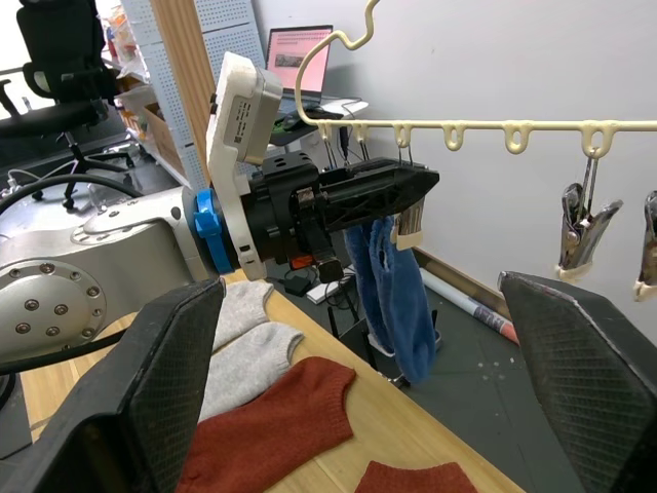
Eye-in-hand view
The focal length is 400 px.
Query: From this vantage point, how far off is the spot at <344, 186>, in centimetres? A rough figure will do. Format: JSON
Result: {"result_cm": 24}
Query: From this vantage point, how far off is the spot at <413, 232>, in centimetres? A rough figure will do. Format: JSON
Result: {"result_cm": 28}
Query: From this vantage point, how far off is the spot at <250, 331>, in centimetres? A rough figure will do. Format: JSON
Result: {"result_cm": 47}
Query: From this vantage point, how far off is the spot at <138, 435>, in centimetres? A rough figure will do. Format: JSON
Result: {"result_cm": 6}
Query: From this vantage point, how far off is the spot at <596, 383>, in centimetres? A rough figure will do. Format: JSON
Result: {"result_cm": 7}
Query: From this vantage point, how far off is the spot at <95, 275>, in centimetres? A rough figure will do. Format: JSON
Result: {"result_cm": 20}
